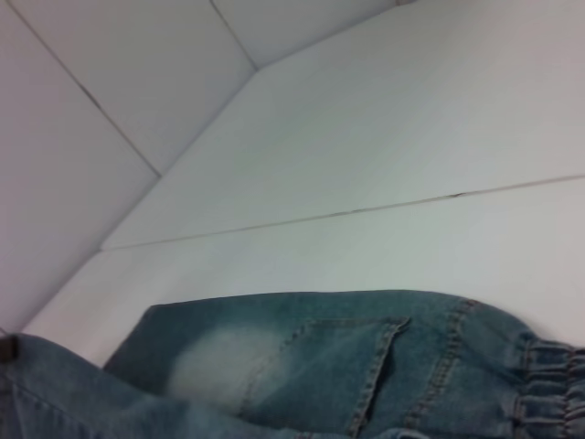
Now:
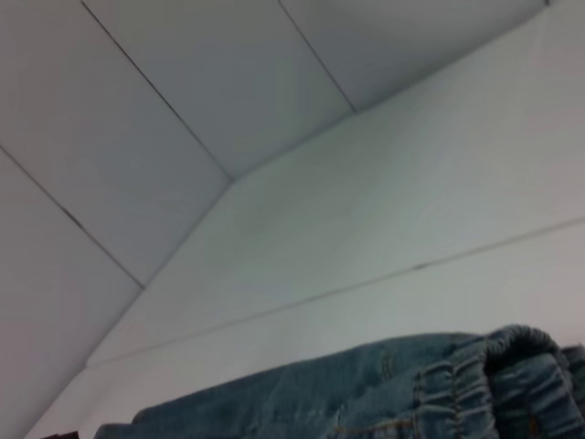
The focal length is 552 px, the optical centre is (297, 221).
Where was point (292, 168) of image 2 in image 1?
[322, 66]
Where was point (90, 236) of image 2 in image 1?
[107, 118]
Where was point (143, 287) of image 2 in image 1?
[159, 176]
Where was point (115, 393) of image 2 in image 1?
[128, 283]
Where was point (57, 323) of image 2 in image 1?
[72, 204]
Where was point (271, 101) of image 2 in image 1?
out of view
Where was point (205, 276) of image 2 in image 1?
[223, 175]
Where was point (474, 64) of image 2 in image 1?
out of view
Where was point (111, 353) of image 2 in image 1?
[125, 240]
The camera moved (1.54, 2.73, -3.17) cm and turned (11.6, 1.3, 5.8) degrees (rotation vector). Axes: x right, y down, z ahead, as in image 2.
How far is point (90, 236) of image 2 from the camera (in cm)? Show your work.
Match in image 1: (107, 118)
Lens distortion: small
Corrected for the turn = (107, 118) rotated by (-11.6, -1.3, -5.8) degrees = (92, 251)
Parallax in y = 251 - 236 = 15 px
Pixels from centre = 251 - 221 = 30 px
Depth = (focal length · move down - pixels from centre · move ahead) / parallax = (552 · 2.73 - 30 · (-3.17)) / 15 = (1506.96 - (-95.1)) / 15 = 1602.06 / 15 = 106.8 cm
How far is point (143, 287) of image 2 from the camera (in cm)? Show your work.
Match in image 1: (159, 176)
Lens distortion: small
Corrected for the turn = (159, 176) rotated by (-11.6, -1.3, -5.8) degrees = (146, 303)
Parallax in y = 303 - 287 = 16 px
Pixels from centre = 303 - 221 = 82 px
Depth = (focal length · move down - pixels from centre · move ahead) / parallax = (552 · 2.73 - 82 · (-3.17)) / 16 = (1506.96 - (-259.94)) / 16 = 1766.9 / 16 = 110.4 cm
